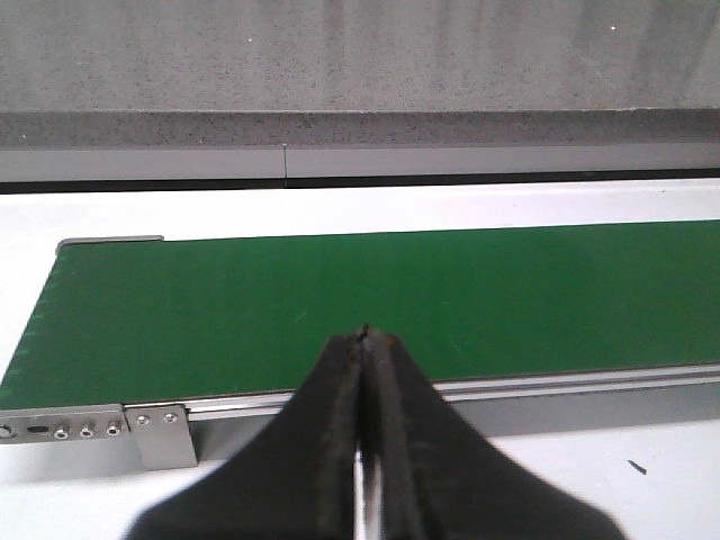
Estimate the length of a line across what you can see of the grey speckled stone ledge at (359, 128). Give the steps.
Actual size ~ 3.6 cm
Opposite edges: (359, 113), (360, 146)
Apparent size = sqrt((360 - 359)**2 + (146 - 113)**2) = 33 px
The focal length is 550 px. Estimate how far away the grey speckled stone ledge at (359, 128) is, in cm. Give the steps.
Depth = focal length * actual size / apparent size = 550 * 3.6 / 33 = 60.0 cm
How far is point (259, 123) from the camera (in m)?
0.558
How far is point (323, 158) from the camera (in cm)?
60.4
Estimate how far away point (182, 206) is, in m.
0.583
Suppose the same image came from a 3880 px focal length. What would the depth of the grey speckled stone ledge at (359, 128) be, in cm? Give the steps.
Depth = focal length * actual size / apparent size = 3880 * 3.6 / 33 = 423.3 cm
